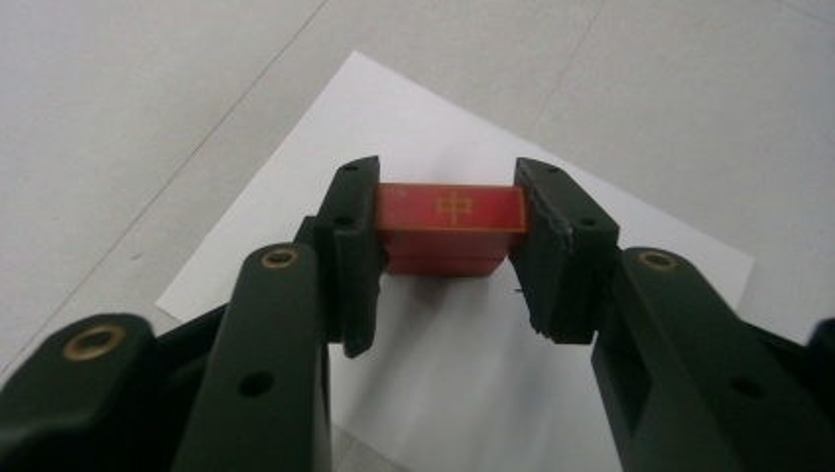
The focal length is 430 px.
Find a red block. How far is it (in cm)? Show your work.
Pixel: (449, 227)
Opposite edges: (379, 228), (524, 232)
Size in the image = √((524 - 379)² + (232 - 228)²) = 145 px
True size ≈ 2.9 cm
Depth = focal length · true size / size in the image = 430 · 2.9 / 145 = 8.6 cm
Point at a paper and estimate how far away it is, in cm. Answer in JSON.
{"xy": [465, 398], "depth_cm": 11.8}
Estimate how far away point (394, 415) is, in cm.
11.6
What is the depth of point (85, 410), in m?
0.049
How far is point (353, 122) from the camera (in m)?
0.145
